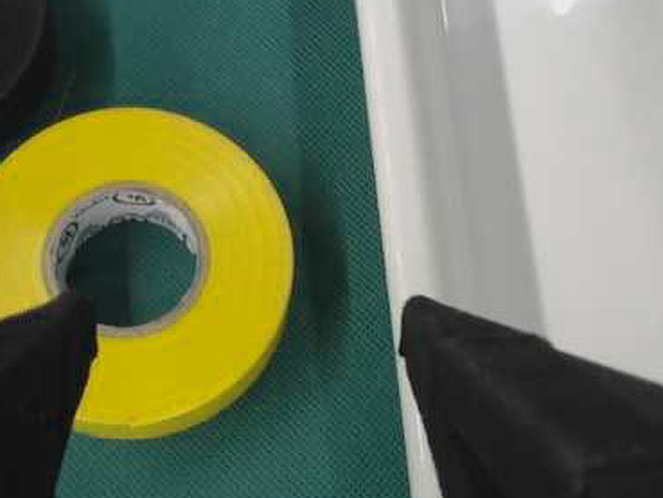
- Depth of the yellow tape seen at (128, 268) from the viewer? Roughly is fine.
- Roughly 0.27 m.
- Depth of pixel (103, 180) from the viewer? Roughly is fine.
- Roughly 0.26 m.
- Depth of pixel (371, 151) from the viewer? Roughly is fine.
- Roughly 0.29 m.
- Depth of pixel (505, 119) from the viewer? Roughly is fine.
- Roughly 0.29 m.
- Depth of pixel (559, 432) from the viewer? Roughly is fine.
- Roughly 0.10 m.
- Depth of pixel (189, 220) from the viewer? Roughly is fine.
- Roughly 0.26 m.
